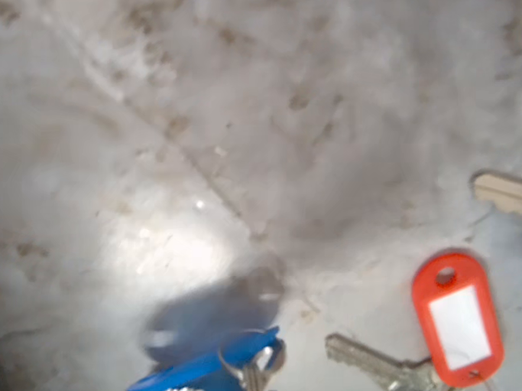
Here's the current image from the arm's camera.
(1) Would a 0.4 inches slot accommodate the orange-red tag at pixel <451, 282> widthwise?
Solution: No
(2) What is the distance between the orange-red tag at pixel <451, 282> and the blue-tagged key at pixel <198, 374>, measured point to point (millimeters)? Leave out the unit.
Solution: 79
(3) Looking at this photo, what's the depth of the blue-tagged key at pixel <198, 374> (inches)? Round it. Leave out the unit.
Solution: 5
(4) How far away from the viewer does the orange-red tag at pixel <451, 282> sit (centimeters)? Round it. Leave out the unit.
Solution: 12
